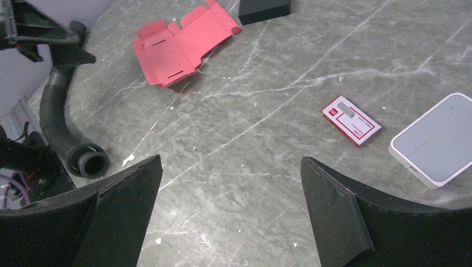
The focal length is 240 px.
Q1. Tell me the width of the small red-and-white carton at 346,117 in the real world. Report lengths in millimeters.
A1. Best guess: 39 mm.

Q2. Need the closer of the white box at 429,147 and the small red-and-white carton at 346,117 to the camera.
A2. Going with the white box.

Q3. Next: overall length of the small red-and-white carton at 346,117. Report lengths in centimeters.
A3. 7.1 cm or so.

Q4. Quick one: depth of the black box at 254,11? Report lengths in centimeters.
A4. 46.5 cm.

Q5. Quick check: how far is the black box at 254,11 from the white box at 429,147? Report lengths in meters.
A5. Somewhere around 0.368 m.

